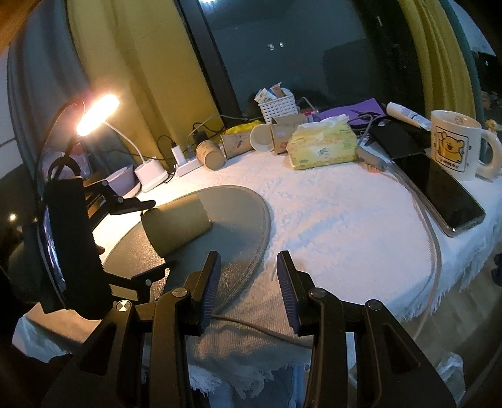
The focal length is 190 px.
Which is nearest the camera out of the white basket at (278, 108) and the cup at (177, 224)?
The cup.
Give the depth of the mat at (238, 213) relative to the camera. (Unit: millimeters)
274 millimeters.
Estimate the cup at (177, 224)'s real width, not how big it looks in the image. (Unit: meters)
0.06 meters.
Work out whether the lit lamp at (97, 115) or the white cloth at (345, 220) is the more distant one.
The lit lamp.
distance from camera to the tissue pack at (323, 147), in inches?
11 inches.
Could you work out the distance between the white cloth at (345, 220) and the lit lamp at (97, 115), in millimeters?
598 millimeters.
